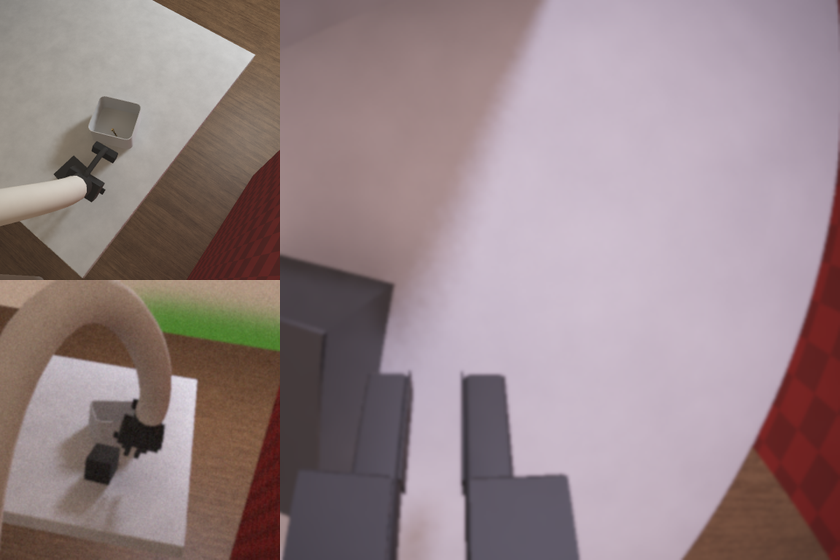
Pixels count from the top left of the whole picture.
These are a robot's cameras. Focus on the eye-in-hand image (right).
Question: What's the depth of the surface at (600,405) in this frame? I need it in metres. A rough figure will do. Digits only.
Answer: 0.15

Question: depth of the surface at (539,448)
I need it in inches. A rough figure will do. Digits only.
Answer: 6

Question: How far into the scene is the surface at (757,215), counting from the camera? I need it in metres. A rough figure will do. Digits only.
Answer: 0.14

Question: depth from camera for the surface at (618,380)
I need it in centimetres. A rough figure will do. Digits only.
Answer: 15

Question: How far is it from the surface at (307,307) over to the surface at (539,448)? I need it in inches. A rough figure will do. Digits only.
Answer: 4

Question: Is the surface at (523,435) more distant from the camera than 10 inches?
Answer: no

